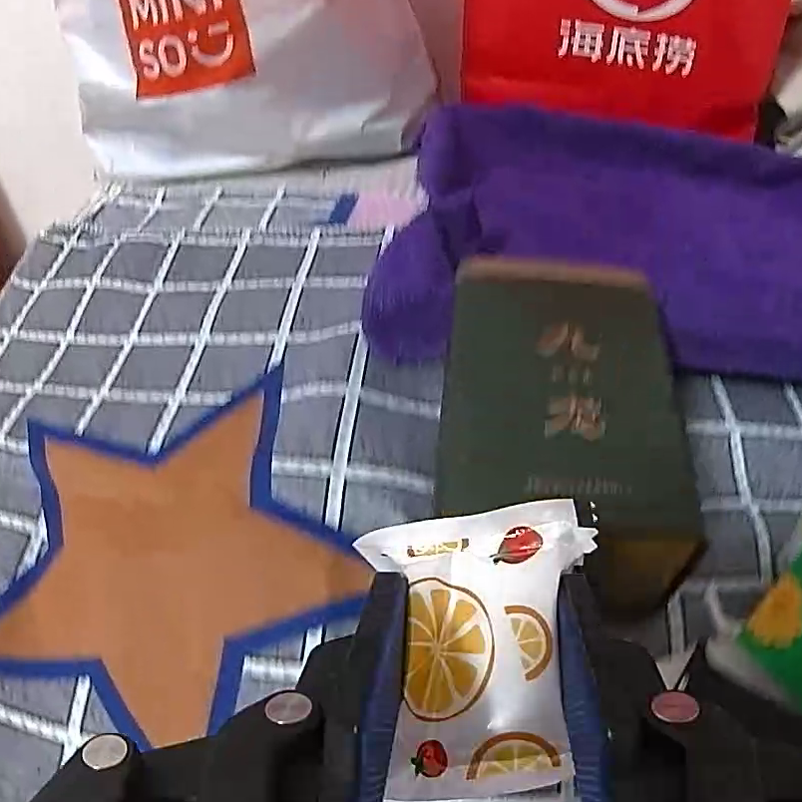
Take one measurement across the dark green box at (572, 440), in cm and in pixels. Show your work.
Actual span ≈ 7.7 cm
Edges: (439, 429), (690, 450)
Apparent span = √((690 − 439)² + (450 − 429)²) = 252 px
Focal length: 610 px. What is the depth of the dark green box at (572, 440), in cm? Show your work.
Distance from the camera = focal length × actual span / apparent span = 610 × 7.7 / 252 = 18.6 cm
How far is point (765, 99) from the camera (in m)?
0.396
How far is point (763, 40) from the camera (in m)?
0.330
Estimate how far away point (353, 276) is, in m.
0.306
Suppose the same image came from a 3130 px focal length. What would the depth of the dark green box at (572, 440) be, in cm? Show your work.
Distance from the camera = focal length × actual span / apparent span = 3130 × 7.7 / 252 = 95.6 cm
